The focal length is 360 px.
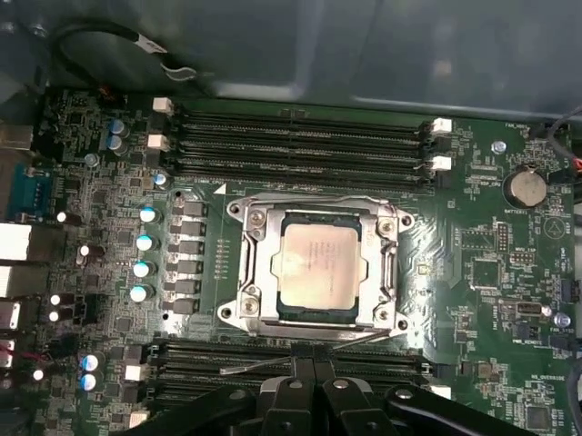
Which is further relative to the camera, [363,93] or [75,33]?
[363,93]

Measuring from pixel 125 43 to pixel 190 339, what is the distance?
5.89 inches

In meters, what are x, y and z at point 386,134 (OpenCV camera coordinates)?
(0.054, -0.050, 0.204)

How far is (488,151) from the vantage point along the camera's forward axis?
0.683 ft

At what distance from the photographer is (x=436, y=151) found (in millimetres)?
192

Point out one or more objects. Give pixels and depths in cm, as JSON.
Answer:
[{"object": "socket", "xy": [250, 263], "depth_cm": 19.3}, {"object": "cpu", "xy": [317, 263], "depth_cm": 19.0}, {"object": "motherboard", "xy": [473, 246], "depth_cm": 20.1}]

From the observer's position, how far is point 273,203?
0.655 feet

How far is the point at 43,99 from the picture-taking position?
20.5 cm

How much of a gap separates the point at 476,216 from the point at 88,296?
21.7 centimetres

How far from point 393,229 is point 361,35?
0.098 metres

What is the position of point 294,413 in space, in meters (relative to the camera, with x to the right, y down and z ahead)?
(0.001, 0.051, 0.094)

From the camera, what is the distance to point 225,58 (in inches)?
7.01

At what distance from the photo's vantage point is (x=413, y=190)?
0.202 meters

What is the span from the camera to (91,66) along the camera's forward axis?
0.598ft

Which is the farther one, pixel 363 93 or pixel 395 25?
pixel 363 93

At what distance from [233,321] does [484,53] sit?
6.86 inches

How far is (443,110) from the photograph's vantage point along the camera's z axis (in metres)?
0.206
